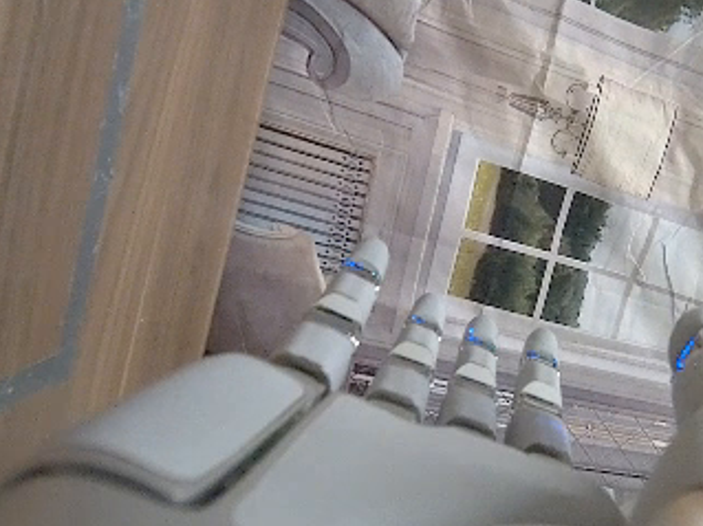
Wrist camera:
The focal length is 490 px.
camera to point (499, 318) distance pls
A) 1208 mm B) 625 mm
B) 625 mm
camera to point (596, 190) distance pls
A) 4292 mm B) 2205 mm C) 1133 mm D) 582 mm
D) 582 mm
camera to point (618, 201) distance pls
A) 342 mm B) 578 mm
B) 578 mm
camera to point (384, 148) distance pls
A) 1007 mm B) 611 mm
B) 611 mm
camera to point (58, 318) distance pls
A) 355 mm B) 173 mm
A) 355 mm
